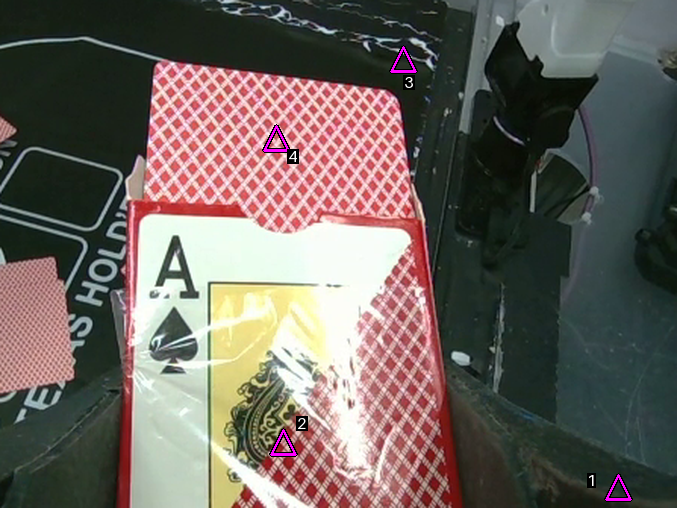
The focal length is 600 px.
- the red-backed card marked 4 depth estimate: 13.9 cm
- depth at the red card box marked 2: 10.8 cm
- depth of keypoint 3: 69.8 cm
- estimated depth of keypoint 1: 6.8 cm
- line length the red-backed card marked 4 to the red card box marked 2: 6.9 cm
